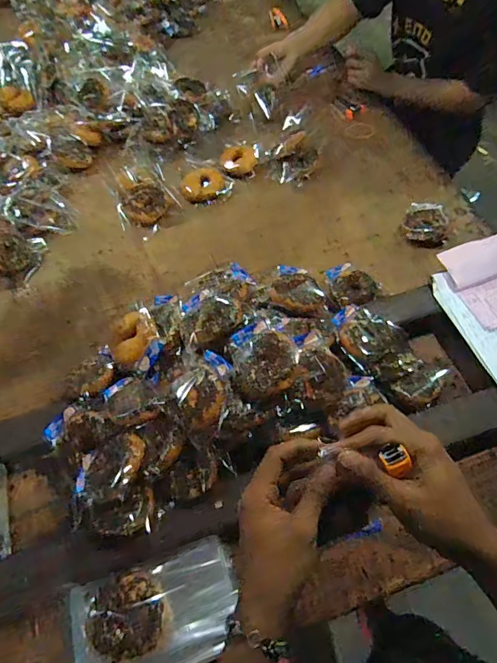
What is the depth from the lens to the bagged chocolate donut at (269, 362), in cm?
57.5
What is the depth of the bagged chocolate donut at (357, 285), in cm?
75.9
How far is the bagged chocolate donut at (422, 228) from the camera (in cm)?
83.8
